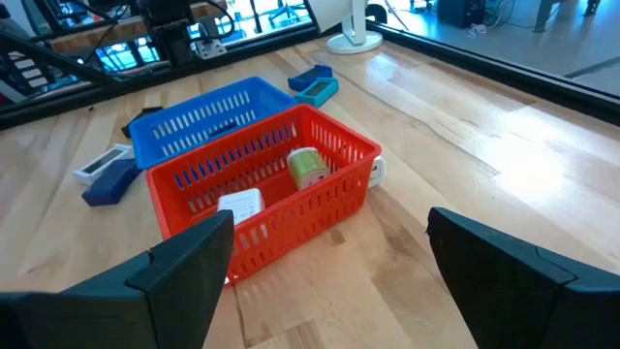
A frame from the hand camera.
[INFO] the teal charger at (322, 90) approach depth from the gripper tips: 352 mm
